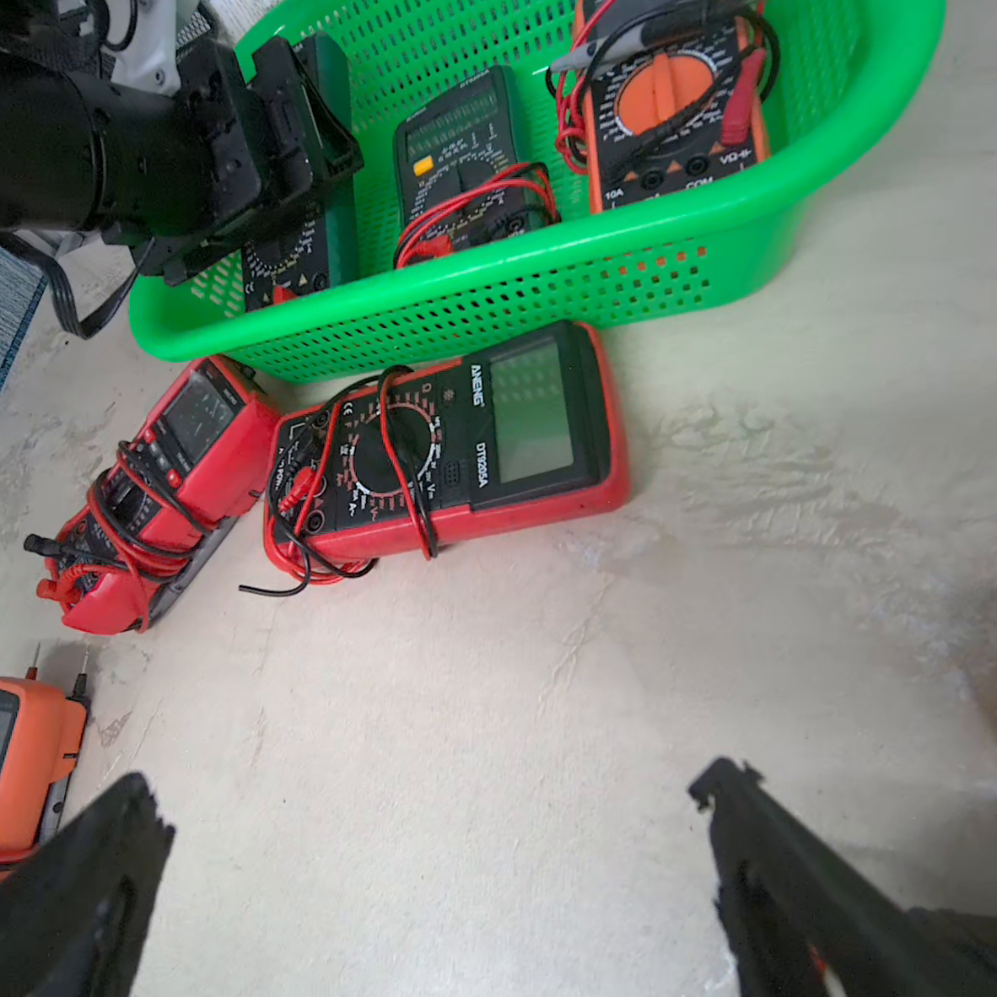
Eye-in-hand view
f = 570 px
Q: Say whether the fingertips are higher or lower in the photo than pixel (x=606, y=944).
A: higher
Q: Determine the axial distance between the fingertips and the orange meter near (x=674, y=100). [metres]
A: 0.251 m
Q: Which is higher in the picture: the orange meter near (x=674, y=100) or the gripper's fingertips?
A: the orange meter near (x=674, y=100)
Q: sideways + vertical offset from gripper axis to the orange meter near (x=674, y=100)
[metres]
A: right by 0.112 m, then up by 0.120 m
